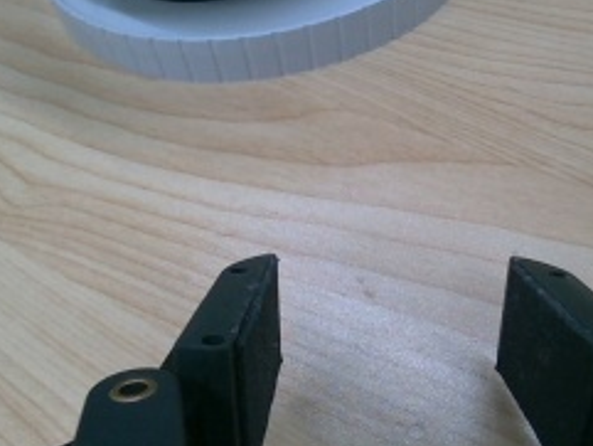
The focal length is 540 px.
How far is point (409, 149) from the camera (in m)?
0.152
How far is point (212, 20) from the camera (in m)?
0.170
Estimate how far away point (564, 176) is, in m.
0.142
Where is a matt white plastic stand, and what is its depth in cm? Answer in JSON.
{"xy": [274, 30], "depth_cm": 16.4}
